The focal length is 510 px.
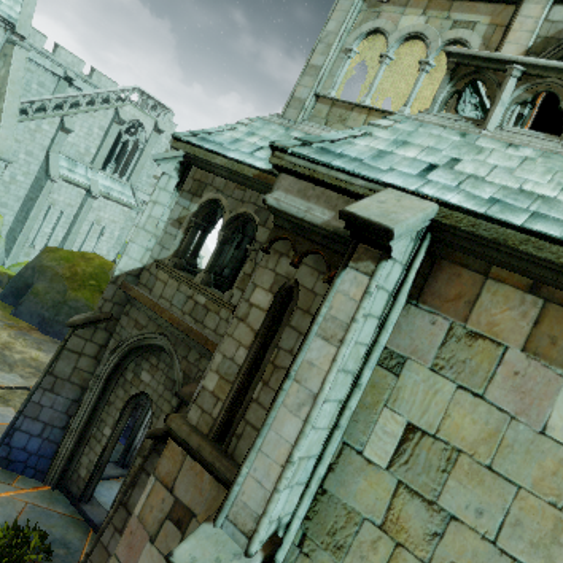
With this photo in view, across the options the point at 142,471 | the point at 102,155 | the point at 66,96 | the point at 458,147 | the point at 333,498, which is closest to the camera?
the point at 333,498

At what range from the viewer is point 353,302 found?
5.72 m

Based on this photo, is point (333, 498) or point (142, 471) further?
point (142, 471)

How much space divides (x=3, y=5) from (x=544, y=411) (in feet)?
109

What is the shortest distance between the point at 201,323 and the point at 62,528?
5.12 m

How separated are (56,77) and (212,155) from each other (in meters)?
29.3

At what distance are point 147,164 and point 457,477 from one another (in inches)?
1621

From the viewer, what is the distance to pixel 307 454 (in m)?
5.87

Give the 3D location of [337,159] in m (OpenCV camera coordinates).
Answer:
(0.78, -1.67, 6.81)

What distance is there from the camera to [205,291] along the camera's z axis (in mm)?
10694

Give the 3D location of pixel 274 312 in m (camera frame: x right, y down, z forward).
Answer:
(-0.08, 0.42, 7.25)

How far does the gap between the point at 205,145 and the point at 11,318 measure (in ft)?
51.2

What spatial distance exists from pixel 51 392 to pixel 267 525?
317 inches

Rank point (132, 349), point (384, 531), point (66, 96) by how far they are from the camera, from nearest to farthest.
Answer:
point (384, 531) < point (132, 349) < point (66, 96)

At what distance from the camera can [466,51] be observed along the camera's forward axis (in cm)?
724

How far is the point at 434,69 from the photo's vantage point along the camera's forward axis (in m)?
10.4

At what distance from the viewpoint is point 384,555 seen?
574 cm

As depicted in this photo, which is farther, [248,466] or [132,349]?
[132,349]

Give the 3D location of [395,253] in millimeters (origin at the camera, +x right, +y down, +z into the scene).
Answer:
(1270, -319, 5567)

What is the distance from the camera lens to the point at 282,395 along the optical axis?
19.5 ft

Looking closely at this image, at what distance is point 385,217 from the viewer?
17.9 feet

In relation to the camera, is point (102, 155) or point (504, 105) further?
point (102, 155)

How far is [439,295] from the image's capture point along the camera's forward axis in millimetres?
5960
